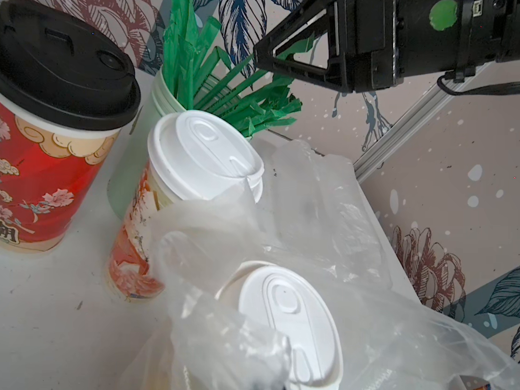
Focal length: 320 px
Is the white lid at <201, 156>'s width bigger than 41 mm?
Yes

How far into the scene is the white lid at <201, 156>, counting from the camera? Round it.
Around 21 cm

